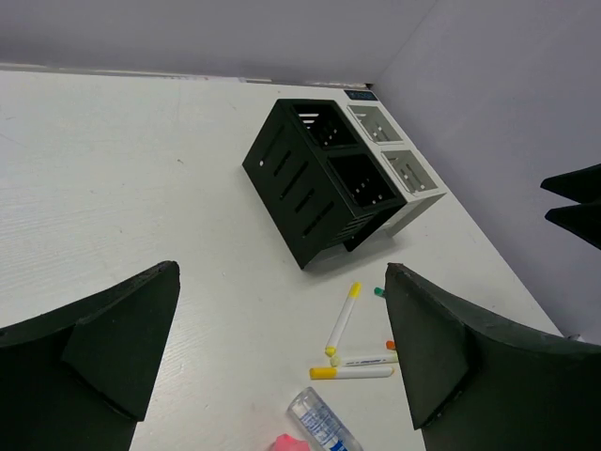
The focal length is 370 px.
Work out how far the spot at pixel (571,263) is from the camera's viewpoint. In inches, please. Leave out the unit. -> 28.8
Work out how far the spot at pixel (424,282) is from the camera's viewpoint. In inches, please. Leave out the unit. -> 4.6
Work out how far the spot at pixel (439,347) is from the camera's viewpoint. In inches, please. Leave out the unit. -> 3.6
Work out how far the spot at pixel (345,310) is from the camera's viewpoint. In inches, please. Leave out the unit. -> 19.7
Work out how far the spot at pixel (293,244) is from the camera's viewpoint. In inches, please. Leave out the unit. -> 19.9
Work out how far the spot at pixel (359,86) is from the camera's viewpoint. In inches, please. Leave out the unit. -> 37.3
